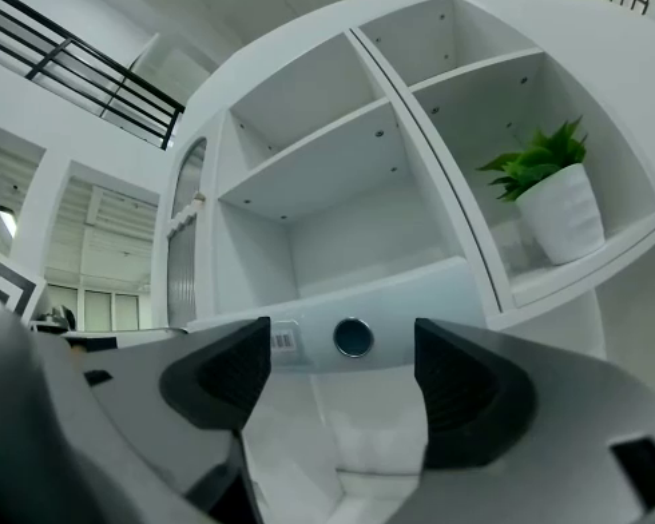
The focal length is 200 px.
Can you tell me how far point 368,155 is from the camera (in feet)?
1.169

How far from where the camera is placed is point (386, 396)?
43.4 centimetres

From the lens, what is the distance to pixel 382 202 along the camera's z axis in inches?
18.85

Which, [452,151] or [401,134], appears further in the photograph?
[452,151]

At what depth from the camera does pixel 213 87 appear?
1453mm

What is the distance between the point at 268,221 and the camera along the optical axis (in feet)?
1.786

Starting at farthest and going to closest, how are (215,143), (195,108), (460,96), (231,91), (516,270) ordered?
(195,108) → (231,91) → (215,143) → (516,270) → (460,96)

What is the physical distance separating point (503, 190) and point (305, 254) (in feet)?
1.733

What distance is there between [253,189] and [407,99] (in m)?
0.339

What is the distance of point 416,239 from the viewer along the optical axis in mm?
434

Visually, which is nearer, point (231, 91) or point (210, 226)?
point (210, 226)

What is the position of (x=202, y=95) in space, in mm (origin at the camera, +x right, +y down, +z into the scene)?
(-1407, -1721, 1551)

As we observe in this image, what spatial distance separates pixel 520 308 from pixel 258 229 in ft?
1.721

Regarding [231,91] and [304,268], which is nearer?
[304,268]

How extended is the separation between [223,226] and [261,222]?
0.125 meters

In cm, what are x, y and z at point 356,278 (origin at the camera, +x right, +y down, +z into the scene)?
(7.0, 4.2, 49.7)

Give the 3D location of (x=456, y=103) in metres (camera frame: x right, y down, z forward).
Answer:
(0.218, -0.260, 0.236)

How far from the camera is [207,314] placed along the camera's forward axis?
0.347 m

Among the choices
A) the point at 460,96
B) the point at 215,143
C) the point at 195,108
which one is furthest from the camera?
the point at 195,108

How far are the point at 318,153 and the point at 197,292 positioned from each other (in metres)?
0.356

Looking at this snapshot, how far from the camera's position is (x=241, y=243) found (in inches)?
17.47

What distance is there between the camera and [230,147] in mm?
468

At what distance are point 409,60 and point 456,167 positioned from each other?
50.6 cm
